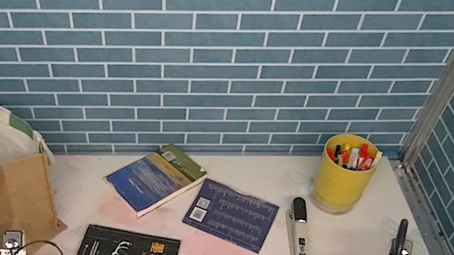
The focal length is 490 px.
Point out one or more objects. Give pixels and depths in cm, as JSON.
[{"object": "yellow pen holder cup", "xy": [338, 189], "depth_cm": 107.0}]
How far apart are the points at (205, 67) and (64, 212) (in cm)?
45.8
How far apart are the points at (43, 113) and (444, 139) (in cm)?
95.0
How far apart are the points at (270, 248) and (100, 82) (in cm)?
53.1
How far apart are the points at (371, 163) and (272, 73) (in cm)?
28.9
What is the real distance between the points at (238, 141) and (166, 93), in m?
0.240
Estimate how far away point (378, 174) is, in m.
1.036
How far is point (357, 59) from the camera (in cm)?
105.4
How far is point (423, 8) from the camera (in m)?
0.980
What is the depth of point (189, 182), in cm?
116.3
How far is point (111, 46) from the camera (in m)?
1.029
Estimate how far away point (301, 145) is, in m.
1.247
